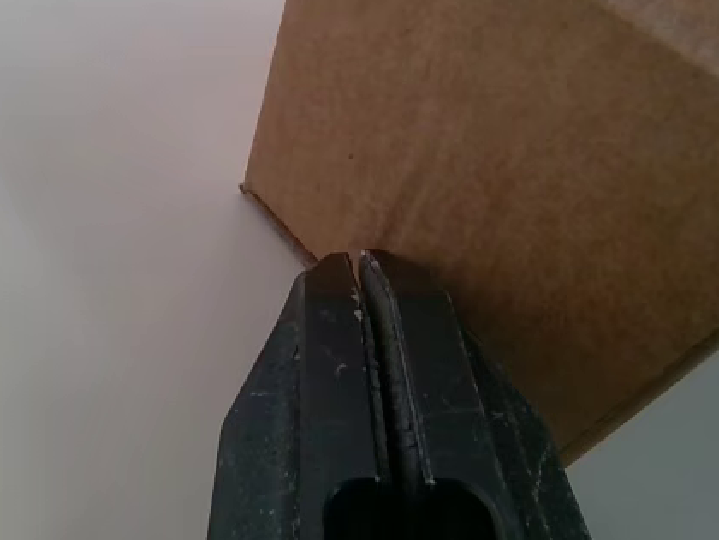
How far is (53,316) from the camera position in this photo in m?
0.103

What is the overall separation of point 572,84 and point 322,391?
3.8cm

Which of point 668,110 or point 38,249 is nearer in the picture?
point 668,110

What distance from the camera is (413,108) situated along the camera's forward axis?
8.1 centimetres

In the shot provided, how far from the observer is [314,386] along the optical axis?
6.6 cm

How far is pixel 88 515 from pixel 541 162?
0.073 metres

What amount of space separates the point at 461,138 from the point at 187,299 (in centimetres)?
5.7

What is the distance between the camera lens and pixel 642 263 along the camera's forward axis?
0.229ft

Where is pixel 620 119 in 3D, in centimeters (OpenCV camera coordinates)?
(2.4, -1.4, 6.5)

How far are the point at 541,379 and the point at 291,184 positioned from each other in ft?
0.157

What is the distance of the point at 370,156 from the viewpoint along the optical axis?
0.090 metres

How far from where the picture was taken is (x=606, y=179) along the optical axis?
2.68 inches

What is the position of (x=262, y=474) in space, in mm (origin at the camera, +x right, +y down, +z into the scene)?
(-9, 18, 61)

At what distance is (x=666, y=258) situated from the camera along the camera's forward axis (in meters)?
0.068

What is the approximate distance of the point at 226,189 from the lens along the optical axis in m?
0.128

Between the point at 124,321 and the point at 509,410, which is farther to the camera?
the point at 124,321

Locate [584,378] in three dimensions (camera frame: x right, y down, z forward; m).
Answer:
(0.026, 0.012, 0.082)

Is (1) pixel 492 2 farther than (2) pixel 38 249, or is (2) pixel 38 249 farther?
(2) pixel 38 249

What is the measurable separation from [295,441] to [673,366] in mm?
40

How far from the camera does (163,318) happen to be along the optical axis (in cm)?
10.8

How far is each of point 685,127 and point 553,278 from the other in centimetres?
2.2
